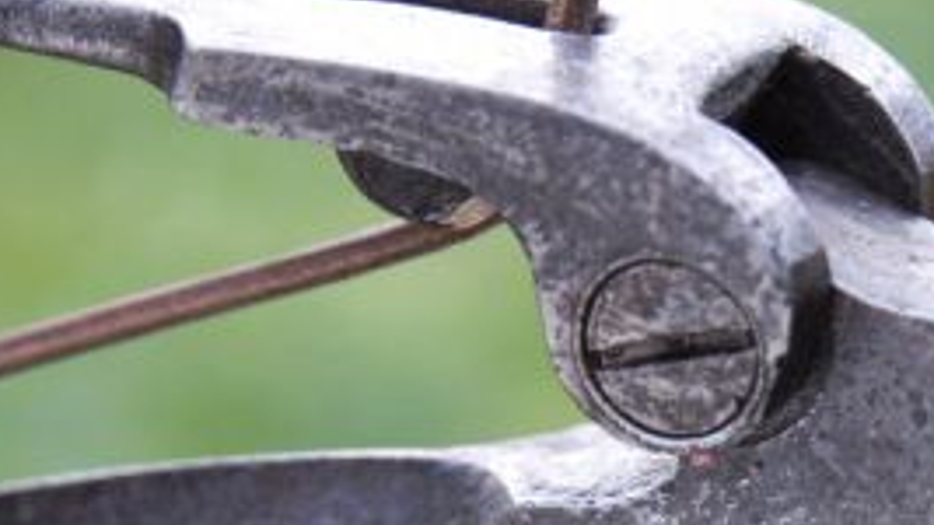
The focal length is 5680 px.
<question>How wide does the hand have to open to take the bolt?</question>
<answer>1.4 cm</answer>
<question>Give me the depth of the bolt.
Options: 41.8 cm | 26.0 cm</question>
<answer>41.8 cm</answer>
